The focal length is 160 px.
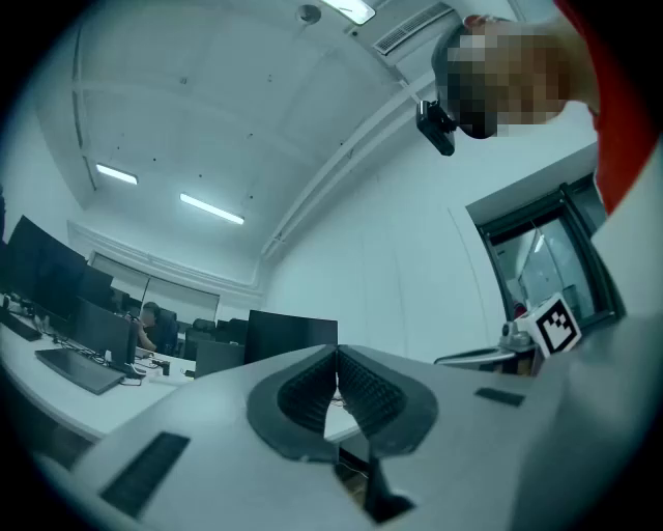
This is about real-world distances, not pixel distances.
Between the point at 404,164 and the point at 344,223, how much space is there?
92.6cm

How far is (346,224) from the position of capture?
1.809 meters

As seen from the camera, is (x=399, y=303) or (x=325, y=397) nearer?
(x=325, y=397)

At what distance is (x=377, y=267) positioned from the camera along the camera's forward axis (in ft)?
4.158

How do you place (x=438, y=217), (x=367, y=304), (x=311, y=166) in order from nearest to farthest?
(x=438, y=217) → (x=367, y=304) → (x=311, y=166)

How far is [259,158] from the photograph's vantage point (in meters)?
2.014

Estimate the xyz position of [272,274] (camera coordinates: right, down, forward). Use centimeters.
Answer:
(-142.4, 22.3, 359.0)

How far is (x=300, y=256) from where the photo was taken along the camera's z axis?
8.447 feet

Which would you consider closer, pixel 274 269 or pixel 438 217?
pixel 438 217

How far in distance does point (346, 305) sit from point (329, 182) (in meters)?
1.450

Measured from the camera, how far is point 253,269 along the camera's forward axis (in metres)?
3.447

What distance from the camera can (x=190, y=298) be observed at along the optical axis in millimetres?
2851

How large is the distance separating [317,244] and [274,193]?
54.98 inches

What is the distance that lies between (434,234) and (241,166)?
9.355ft

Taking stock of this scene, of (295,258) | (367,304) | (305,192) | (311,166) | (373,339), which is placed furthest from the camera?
(295,258)

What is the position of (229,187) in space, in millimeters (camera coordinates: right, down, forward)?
(-1920, -1451, 2426)

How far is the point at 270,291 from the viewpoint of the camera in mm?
3329

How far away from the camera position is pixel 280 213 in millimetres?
3057

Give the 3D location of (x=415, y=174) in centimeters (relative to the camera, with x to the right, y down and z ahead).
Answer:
(74.2, -80.5, 118.3)

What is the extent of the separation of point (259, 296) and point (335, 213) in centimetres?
285.4

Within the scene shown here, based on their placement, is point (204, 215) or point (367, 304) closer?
point (367, 304)

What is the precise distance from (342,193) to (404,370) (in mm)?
2318

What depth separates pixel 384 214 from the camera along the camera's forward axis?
1.365 metres
